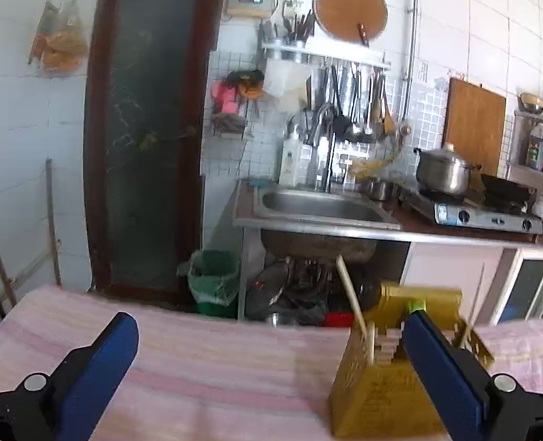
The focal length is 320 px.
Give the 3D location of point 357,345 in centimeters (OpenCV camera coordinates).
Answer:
(8.5, 12.4, 30.0)

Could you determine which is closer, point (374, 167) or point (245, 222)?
point (245, 222)

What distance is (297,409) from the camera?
13.22 inches

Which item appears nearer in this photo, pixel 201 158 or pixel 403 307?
pixel 403 307

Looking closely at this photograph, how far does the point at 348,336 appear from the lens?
18.83 inches

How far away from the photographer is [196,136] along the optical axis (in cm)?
146.3

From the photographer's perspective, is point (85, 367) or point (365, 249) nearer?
point (85, 367)

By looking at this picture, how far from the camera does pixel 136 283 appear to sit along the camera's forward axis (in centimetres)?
171.8

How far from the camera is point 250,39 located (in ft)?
4.310

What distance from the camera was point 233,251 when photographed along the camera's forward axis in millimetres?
1626

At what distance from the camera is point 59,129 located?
54.89 inches

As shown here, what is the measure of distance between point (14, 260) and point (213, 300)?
39.54 inches

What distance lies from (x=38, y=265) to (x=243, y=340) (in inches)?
59.71

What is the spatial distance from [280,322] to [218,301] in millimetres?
272

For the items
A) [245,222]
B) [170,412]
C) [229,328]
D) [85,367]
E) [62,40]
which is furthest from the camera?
[62,40]

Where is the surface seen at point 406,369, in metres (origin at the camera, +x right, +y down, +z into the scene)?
(0.123, 0.135, 0.255)

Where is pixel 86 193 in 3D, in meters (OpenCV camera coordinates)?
(-0.982, -0.148, 1.522)

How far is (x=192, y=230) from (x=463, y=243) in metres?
1.232

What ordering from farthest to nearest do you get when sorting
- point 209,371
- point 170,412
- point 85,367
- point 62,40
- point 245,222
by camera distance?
point 62,40 > point 245,222 > point 209,371 > point 170,412 > point 85,367

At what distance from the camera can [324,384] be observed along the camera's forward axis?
1.239ft

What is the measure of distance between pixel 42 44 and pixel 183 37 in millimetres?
721

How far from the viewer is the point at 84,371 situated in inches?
2.69

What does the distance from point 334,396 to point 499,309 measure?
1313 millimetres
